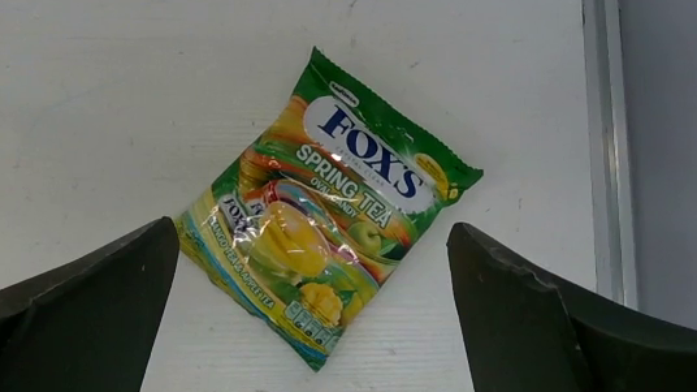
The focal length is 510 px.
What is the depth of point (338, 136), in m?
0.325
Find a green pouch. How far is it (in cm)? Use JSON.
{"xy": [327, 201], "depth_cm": 31.8}
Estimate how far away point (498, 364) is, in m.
0.107
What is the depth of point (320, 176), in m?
0.319
